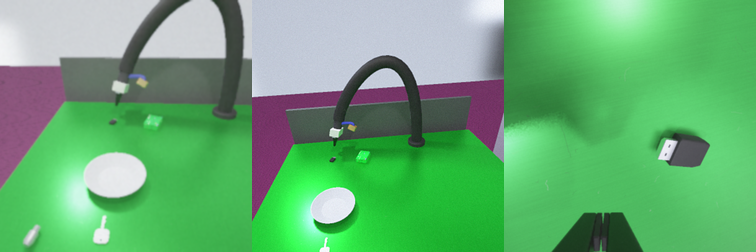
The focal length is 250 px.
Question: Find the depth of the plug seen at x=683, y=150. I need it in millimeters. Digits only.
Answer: 155

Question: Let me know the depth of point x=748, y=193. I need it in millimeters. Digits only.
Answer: 221

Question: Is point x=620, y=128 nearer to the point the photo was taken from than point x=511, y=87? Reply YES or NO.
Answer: NO.

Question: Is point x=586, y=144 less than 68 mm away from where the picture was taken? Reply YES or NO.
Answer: NO.

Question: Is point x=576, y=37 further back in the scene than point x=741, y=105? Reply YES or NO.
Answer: NO.

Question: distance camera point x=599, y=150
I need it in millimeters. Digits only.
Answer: 144

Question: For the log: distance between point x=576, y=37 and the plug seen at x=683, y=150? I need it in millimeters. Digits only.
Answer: 91

